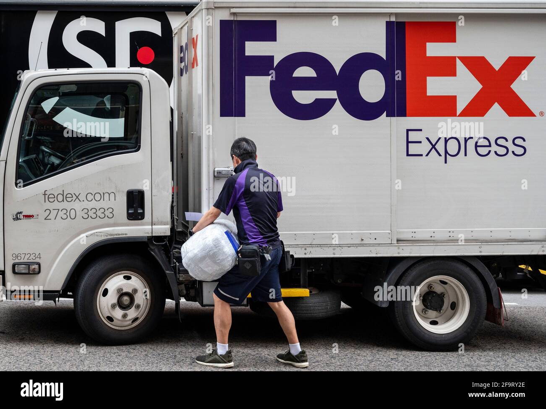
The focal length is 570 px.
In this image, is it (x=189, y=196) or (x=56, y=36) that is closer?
(x=189, y=196)

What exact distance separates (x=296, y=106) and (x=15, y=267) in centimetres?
291

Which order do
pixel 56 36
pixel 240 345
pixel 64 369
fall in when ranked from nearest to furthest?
pixel 64 369
pixel 240 345
pixel 56 36

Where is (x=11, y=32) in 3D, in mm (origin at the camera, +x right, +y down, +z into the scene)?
(-4641, -3063, 10194)

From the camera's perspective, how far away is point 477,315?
547 centimetres

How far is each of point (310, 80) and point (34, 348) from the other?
3582 mm

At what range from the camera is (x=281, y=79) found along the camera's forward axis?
5191 mm

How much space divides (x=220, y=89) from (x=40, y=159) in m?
1.74

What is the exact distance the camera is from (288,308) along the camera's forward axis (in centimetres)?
532

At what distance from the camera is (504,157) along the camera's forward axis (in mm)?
5376

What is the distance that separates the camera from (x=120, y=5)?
1012cm

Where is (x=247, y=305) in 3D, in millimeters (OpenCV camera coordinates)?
(-234, 935, 5332)

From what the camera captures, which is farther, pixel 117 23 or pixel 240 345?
pixel 117 23

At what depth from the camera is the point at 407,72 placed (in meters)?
5.27

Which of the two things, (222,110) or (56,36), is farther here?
(56,36)

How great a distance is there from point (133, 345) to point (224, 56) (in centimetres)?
281

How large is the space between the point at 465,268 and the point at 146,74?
3501 millimetres

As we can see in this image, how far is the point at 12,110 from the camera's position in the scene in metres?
5.16

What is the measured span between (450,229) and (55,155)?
12.1ft

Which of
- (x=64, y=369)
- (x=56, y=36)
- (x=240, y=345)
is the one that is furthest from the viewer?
(x=56, y=36)

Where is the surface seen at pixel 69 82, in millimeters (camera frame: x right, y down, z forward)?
(-1848, -1107, 5226)

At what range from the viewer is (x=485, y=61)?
5.33 m

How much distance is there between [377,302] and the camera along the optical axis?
214 inches
